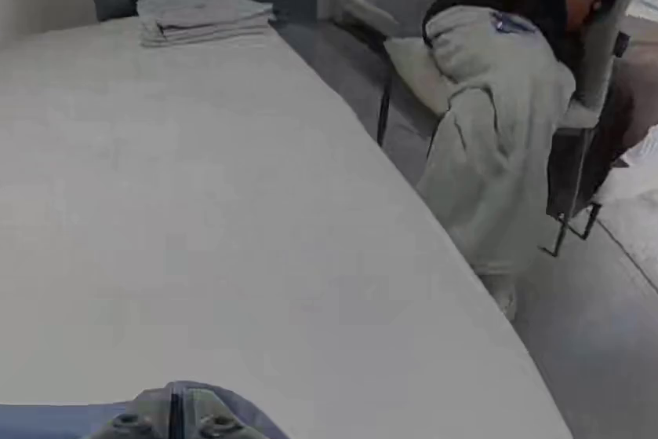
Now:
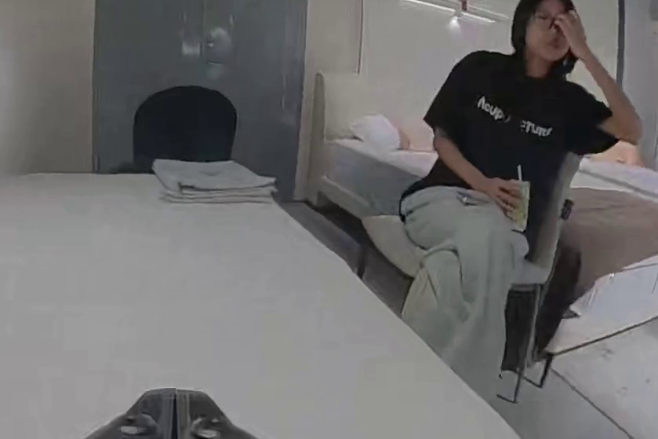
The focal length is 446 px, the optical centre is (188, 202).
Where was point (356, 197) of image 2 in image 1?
[382, 13]
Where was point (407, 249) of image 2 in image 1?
[434, 80]
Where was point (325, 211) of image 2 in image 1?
[351, 29]
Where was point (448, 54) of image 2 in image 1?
out of view
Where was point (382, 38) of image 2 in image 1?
out of view
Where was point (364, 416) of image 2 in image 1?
[342, 347]
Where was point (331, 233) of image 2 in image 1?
[359, 52]
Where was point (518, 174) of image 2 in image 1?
out of view
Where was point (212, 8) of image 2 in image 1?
out of view
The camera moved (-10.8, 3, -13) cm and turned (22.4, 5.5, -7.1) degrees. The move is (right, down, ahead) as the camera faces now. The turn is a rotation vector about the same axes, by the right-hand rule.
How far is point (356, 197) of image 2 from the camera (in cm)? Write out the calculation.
Same point in image 1: (382, 13)
Lens distortion: too large to triangulate
Depth ≈ 249.0 cm
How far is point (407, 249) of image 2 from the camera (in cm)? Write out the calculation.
Same point in image 1: (434, 80)
Lens distortion: too large to triangulate
Depth ≈ 109.5 cm
